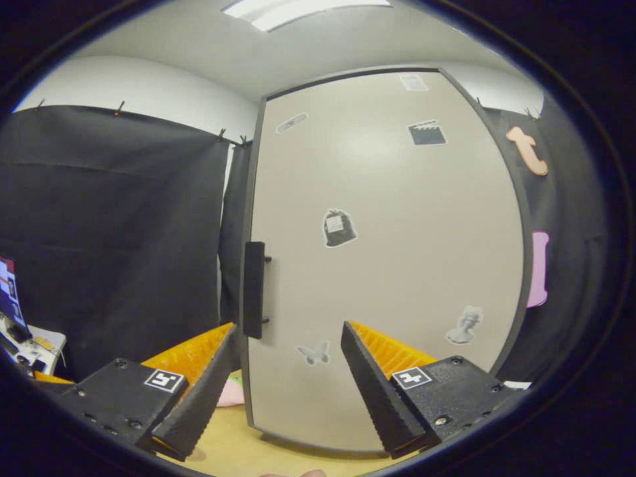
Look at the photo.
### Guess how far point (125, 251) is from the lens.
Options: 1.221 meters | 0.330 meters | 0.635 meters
0.635 meters

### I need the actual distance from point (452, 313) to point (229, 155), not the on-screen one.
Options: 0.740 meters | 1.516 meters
1.516 meters

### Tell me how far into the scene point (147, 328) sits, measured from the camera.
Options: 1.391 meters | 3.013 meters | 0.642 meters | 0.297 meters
0.642 meters

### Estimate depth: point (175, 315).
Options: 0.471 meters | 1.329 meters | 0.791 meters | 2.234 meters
0.791 meters

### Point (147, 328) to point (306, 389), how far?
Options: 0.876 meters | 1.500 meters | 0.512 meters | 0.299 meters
0.876 meters

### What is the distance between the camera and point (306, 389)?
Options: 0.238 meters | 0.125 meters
0.238 meters

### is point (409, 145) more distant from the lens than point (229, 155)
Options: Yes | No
No

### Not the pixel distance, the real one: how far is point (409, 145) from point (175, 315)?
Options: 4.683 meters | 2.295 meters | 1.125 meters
1.125 meters

